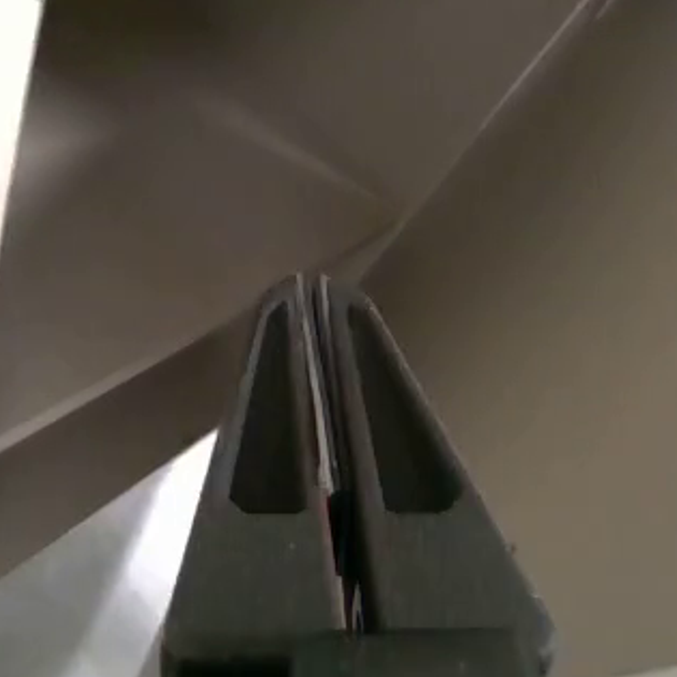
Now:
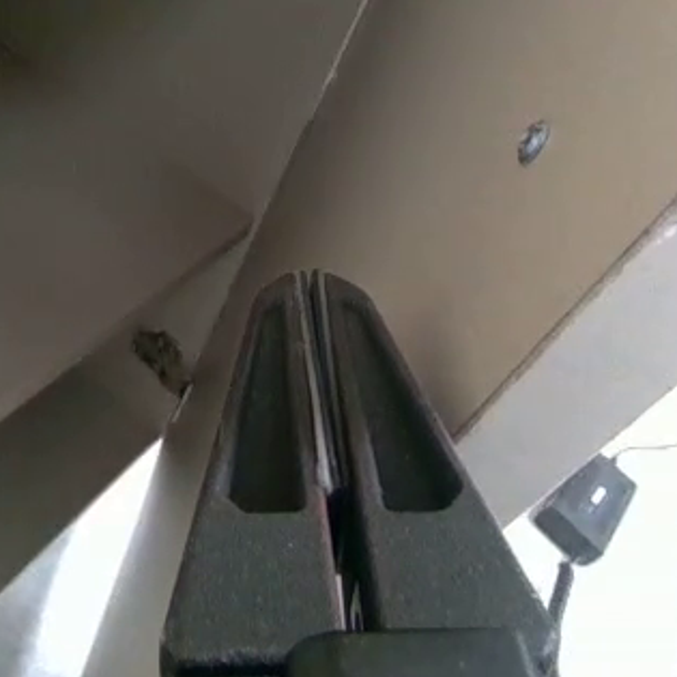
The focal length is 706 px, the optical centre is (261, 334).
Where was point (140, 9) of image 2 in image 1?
[377, 12]
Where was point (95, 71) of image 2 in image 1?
[317, 61]
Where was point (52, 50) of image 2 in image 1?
[282, 33]
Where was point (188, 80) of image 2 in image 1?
[405, 88]
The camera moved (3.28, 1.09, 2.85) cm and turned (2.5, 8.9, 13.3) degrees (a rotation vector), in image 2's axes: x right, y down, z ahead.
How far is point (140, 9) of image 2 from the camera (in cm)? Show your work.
In image 1: (377, 12)
Lens distortion: small
Corrected for the turn = (377, 12) rotated by (-2.5, -8.9, -13.3) degrees = (195, 45)
Parallax in x = 195 - 140 = 55 px
Pixels from centre = 195 - 261 = -66 px
Depth = (focal length × move right - pixels from centre × move ahead) / parallax = (706 × 3.28 - (-66) × 2.85) / 55 = (2315.68 - (-188.1)) / 55 = 2503.78 / 55 = 45.5 cm
